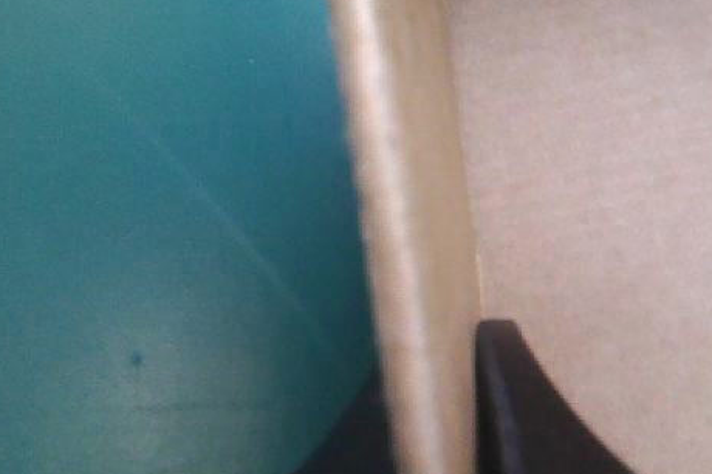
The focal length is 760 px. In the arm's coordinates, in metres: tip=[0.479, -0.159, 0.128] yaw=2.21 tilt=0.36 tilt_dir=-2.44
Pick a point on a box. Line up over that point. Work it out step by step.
Box: pixel (646, 72)
Going straight down, the gripper lands at: (461, 331)
Gap right in the picture ≈ 0.038 m
Gap up in the picture ≈ 0.050 m
Picture right, in the arm's axes = (cos(yaw), sin(yaw)) = (cos(2.21), sin(2.21)) = (-0.597, 0.803)
Picture up, in the arm's axes = (-sin(yaw), cos(yaw)) = (-0.803, -0.597)
Move = gap right × picture right + gap up × picture up = 0.038 × (-0.597, 0.803) + 0.050 × (-0.803, -0.597) = (-0.063, 0.001) m
Goal = tip + move = (0.479, -0.159) + (-0.063, 0.001) = (0.416, -0.158) m
Distance to move = √((-0.063)² + 0.001²) = 0.063 m
Lined up already (within 0.02 m)? 0.063 ≥ 0.02, so no
